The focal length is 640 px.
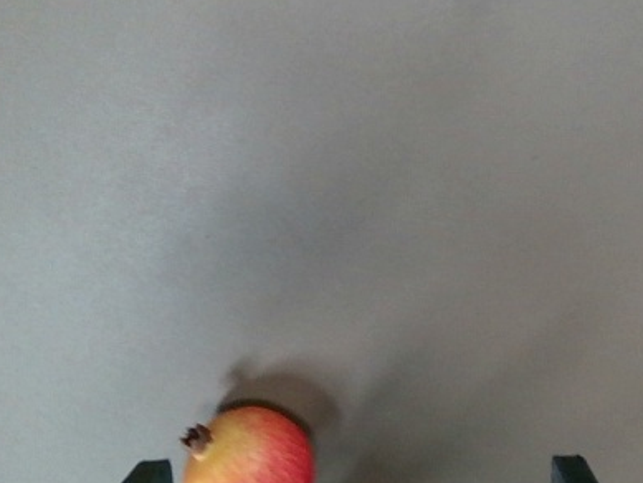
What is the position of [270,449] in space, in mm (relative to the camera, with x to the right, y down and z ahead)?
(-28, 118, 372)

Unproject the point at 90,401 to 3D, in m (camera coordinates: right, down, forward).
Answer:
(-0.144, 0.100, 0.423)

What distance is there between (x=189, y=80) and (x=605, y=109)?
7.99 inches

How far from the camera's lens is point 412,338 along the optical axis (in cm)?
37.5

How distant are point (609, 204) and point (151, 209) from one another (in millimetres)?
243

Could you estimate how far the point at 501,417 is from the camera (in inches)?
15.61

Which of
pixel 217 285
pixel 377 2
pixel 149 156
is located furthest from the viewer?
pixel 217 285

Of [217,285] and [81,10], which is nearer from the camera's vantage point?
[81,10]

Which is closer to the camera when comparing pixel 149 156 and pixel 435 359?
pixel 149 156

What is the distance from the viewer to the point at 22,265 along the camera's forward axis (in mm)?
380

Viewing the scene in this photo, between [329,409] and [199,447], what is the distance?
8.1cm

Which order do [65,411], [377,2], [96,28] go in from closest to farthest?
[377,2], [96,28], [65,411]

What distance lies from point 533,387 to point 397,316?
0.327 ft

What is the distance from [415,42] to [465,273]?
0.129 m

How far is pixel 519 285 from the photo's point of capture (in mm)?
350

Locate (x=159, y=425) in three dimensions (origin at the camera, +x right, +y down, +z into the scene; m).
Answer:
(-0.103, 0.118, 0.427)

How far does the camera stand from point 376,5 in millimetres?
289

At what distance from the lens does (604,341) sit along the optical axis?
36.2 centimetres

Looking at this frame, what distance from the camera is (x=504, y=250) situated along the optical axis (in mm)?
341

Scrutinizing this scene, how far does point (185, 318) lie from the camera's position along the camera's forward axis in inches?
15.17

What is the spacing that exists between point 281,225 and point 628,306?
0.664ft

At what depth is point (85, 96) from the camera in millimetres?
328
